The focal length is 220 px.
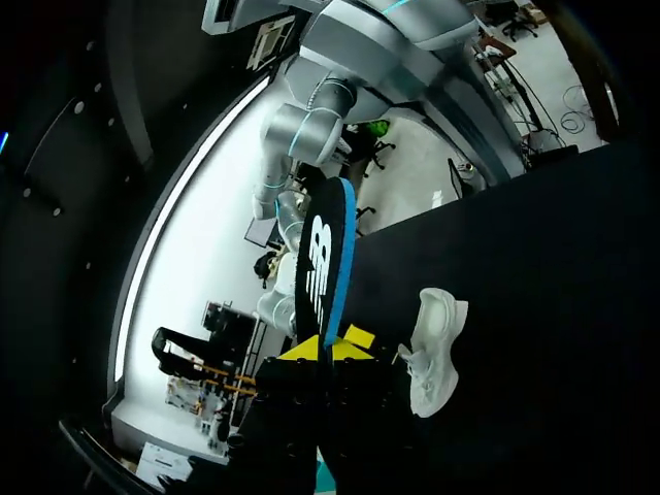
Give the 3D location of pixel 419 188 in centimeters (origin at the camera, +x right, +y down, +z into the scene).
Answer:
(88.8, -63.2, 193.5)

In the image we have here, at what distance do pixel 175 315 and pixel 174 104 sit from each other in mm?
3150

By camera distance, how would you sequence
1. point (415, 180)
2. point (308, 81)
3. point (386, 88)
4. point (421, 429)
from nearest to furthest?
1. point (421, 429)
2. point (386, 88)
3. point (308, 81)
4. point (415, 180)

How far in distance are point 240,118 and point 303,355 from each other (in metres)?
4.462

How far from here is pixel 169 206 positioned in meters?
2.436

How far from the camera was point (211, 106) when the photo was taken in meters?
2.671

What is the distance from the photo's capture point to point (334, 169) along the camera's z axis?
4007mm

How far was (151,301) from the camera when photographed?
2337 mm

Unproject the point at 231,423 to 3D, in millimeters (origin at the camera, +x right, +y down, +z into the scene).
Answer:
(-1326, 2337, 2086)

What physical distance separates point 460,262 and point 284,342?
3.171m

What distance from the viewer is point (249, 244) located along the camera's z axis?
3099 millimetres

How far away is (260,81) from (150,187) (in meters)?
2.801

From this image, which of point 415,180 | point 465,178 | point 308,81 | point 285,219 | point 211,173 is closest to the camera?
point 308,81

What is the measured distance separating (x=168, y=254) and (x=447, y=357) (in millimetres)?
3385

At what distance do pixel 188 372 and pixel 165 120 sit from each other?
3.423 metres

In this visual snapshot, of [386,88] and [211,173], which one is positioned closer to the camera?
[386,88]

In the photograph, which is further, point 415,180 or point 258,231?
point 258,231

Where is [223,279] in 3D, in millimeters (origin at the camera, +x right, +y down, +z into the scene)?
(-1505, 388, 2860)

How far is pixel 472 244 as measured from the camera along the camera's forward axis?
462mm

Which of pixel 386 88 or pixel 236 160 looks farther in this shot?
pixel 236 160

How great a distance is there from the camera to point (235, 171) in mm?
3163

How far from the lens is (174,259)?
2591mm

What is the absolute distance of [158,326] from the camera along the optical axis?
7.610 feet
